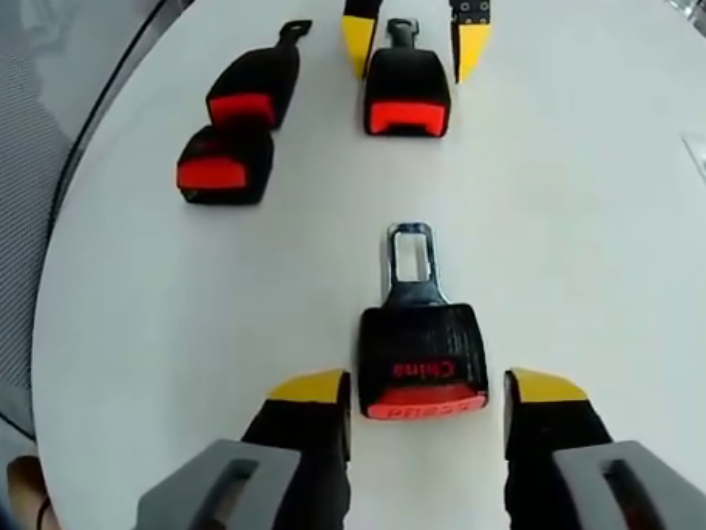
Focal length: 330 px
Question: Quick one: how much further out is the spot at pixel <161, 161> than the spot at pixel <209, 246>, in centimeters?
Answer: 2.7

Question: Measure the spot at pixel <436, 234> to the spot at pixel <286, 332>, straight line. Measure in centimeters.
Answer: 8.8

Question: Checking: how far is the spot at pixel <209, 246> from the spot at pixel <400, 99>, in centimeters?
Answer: 13.2

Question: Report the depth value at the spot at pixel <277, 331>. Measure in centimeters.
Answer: 14.9

